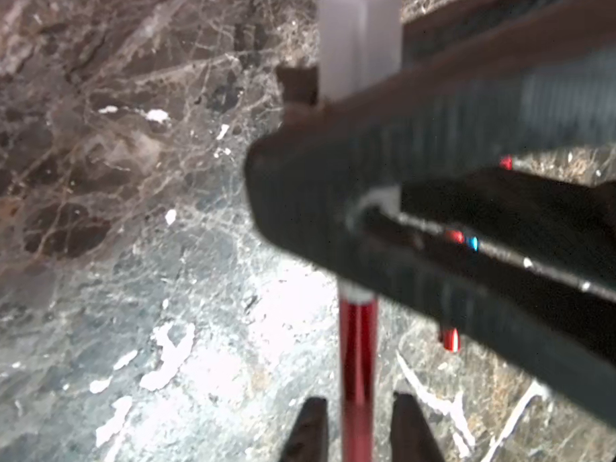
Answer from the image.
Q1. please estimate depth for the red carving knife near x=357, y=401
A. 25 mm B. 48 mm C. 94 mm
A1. C

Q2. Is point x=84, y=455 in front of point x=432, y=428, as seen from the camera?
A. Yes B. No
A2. A

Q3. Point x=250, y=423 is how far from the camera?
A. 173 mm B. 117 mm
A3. A

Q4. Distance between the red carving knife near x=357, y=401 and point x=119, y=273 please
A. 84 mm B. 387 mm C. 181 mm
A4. A

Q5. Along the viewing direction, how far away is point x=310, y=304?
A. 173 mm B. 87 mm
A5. A

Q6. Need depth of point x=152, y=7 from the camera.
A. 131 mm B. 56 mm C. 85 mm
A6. A

